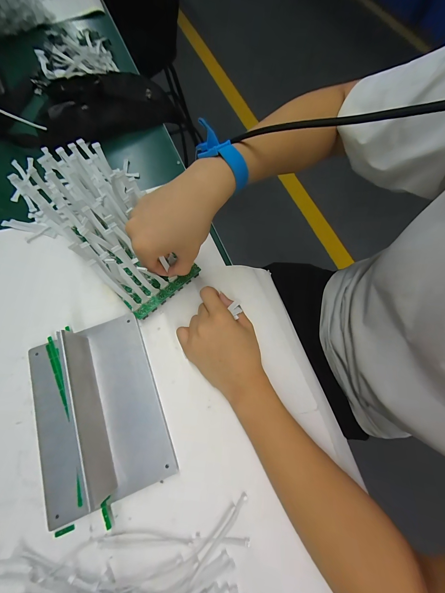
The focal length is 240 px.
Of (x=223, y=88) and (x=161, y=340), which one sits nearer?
(x=161, y=340)

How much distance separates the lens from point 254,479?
0.273m

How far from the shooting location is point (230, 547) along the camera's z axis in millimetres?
253

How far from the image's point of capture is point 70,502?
250 millimetres

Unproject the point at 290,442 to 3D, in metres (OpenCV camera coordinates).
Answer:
(0.070, 0.149, 0.242)

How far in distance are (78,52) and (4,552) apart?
806mm

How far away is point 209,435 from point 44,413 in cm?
20.0

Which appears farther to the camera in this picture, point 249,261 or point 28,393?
point 249,261

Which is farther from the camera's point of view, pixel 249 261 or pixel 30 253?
pixel 249 261

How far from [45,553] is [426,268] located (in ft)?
1.658

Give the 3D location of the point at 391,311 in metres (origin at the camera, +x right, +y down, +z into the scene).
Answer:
(0.237, 0.021, 0.331)

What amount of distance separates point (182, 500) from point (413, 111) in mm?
402

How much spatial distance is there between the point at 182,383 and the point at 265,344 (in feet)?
0.416

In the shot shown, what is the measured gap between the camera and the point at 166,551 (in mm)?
248

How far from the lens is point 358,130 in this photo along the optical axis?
0.262m

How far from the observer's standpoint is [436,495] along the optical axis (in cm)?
48.7

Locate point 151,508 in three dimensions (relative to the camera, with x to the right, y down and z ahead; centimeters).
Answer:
(-7.9, 23.4, 26.1)

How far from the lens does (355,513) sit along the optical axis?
0.214 meters

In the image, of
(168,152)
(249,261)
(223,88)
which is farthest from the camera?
(223,88)

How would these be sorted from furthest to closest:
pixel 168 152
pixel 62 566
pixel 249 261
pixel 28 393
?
pixel 249 261 > pixel 168 152 > pixel 28 393 > pixel 62 566

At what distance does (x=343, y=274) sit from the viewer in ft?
1.685

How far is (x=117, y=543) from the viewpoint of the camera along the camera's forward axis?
25.0 cm

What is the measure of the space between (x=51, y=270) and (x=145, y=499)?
33.4 cm
